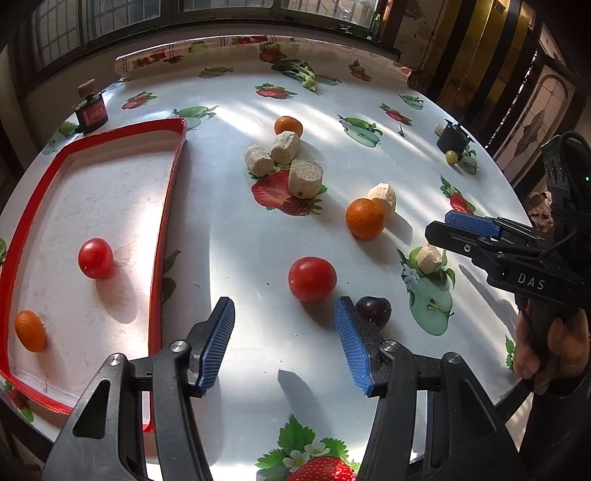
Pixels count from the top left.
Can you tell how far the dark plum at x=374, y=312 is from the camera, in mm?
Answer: Depth: 141 mm.
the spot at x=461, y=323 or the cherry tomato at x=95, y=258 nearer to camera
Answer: The cherry tomato at x=95, y=258 is in front.
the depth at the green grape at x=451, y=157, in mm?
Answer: 313 mm, roughly.
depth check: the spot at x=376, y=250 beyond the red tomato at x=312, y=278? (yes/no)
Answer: Yes
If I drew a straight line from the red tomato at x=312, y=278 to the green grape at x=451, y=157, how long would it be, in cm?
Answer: ~38.0 cm
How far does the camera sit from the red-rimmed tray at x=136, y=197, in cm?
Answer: Around 18.7 cm.
